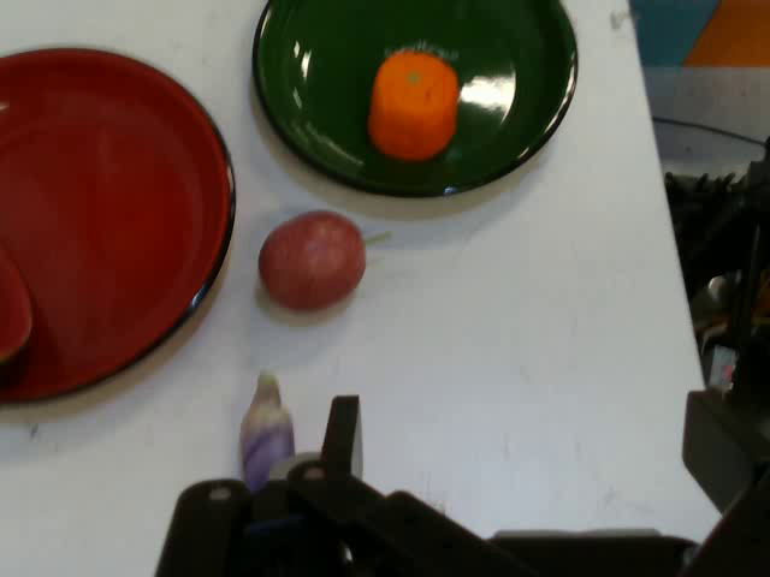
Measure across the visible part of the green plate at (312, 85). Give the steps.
True span ~ 21.3 cm
Opposite edges: (259, 99), (572, 99)
Span in pixels = 572 - 259 = 313 px
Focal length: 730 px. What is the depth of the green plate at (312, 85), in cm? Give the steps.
Distance from the camera = focal length * true span / span in pixels = 730 * 21.3 / 313 = 49.7 cm
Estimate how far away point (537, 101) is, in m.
0.519
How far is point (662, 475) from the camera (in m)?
0.431
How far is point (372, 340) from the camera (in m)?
0.461
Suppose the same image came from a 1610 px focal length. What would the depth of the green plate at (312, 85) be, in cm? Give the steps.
Distance from the camera = focal length * true span / span in pixels = 1610 * 21.3 / 313 = 109.6 cm
